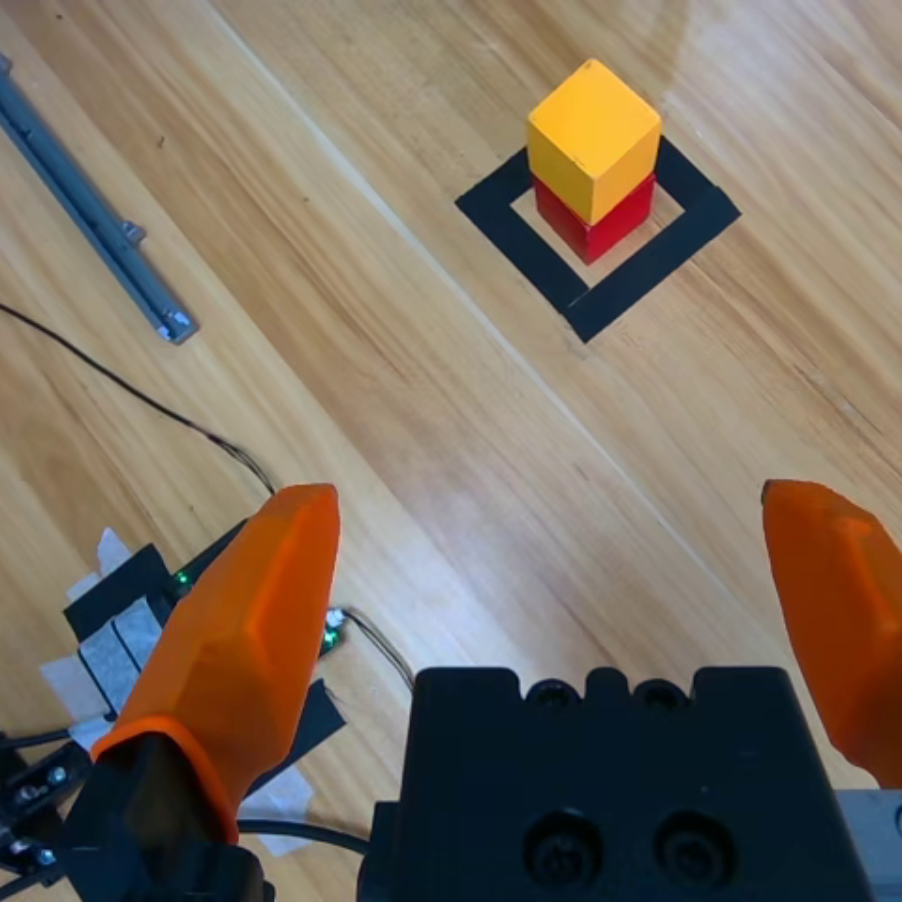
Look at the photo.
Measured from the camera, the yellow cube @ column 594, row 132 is 29.3 cm away.
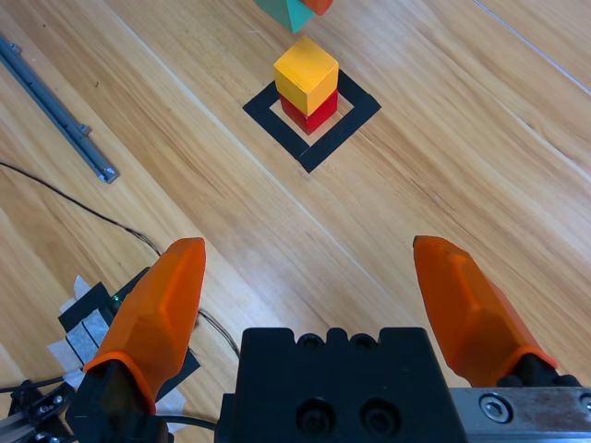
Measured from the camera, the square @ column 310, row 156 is 36.8 cm away.
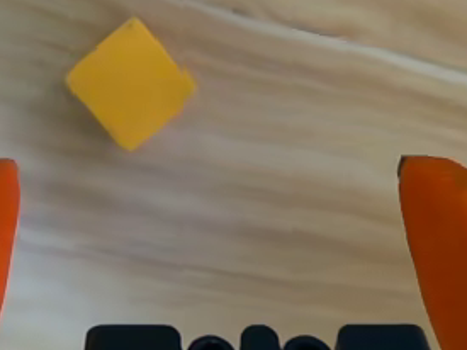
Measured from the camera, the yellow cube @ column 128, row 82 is 26.2 cm away.
